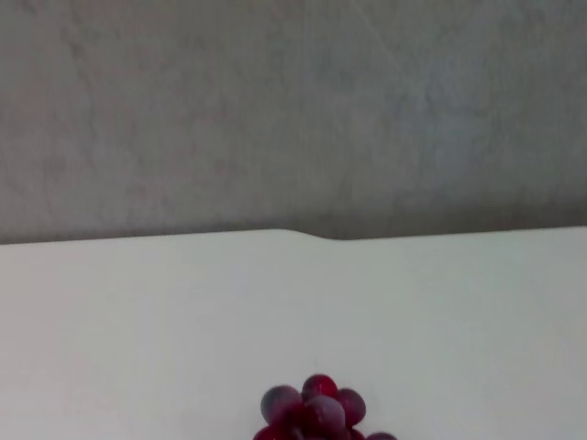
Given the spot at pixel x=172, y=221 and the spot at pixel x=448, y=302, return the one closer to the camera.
the spot at pixel x=448, y=302
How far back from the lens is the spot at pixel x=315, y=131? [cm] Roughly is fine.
44cm
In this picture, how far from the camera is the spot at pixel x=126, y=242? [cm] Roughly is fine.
45cm
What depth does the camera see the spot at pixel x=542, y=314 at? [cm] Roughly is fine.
39cm
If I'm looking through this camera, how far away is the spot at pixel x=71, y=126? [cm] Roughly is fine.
41cm
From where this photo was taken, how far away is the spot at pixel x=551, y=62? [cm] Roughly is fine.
43cm
